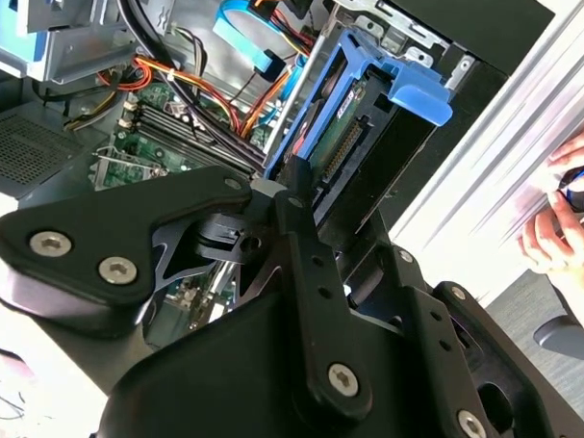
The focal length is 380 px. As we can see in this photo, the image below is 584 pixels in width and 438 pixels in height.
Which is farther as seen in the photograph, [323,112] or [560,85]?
[560,85]

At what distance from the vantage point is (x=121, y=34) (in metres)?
0.330

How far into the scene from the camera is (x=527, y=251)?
429mm

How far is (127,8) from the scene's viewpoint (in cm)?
25.7

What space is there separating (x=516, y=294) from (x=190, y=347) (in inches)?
72.19

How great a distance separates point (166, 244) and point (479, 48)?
0.201 meters

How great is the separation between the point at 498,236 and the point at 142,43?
1.432 feet

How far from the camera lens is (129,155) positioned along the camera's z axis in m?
0.414

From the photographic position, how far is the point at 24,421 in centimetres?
221.3

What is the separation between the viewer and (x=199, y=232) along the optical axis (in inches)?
4.11

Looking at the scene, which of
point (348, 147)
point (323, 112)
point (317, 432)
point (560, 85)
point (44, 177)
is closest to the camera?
point (317, 432)

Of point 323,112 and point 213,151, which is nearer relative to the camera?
point 323,112

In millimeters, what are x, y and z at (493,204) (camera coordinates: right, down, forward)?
(237, -17, 443)

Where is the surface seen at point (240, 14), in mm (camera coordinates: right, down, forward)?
(-49, -194, 361)

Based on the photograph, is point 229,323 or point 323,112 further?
point 323,112

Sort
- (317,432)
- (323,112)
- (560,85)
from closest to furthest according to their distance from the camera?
(317,432) → (323,112) → (560,85)

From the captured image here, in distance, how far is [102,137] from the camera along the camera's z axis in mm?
421

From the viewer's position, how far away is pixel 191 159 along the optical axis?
422 mm

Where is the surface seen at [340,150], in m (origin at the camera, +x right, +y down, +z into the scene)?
(0.017, -0.024, 0.131)

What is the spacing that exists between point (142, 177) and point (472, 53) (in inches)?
13.96

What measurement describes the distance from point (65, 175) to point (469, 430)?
393mm

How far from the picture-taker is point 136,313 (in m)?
0.068

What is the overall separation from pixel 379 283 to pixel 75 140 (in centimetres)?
38.6
